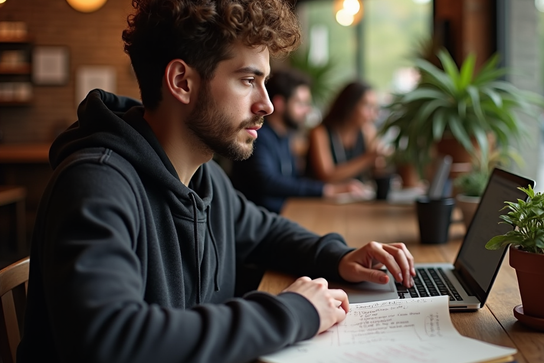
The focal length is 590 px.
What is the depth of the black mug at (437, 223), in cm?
193.5
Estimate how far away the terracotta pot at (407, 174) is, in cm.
335.2
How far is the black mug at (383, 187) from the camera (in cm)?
296.9
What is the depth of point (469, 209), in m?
2.02
